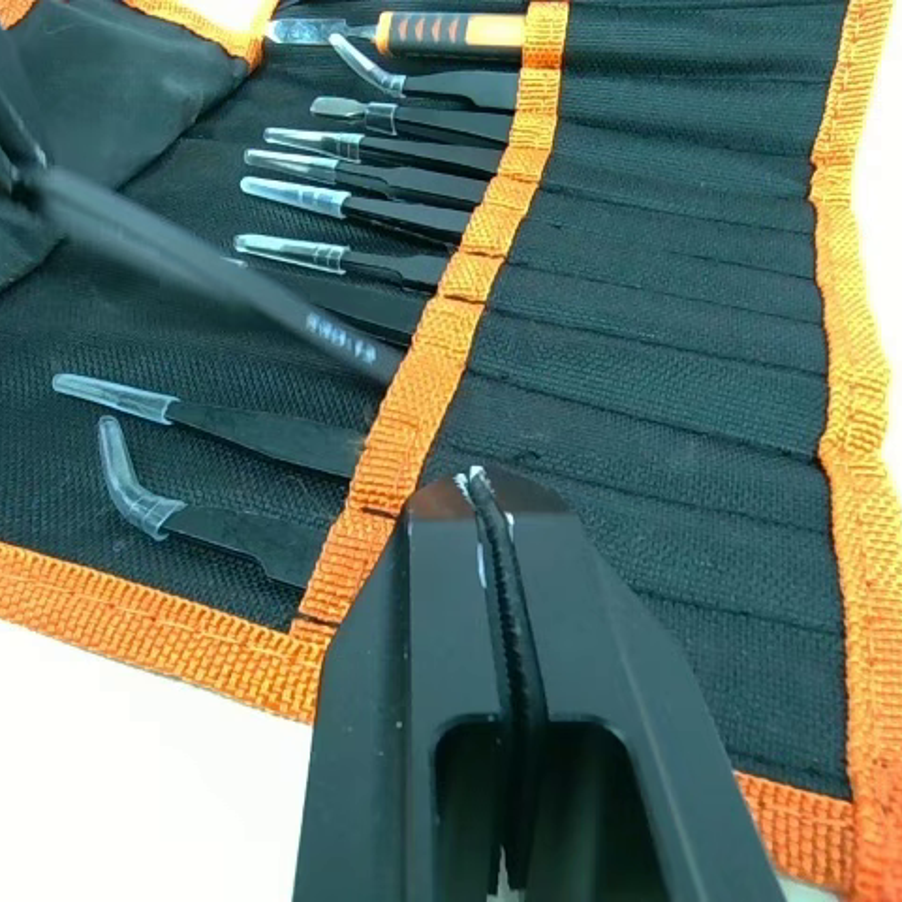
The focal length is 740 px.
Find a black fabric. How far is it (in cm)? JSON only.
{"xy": [645, 376], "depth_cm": 12.4}
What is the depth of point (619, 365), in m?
0.125
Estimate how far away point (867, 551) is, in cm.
10.1
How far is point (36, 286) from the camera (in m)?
0.144
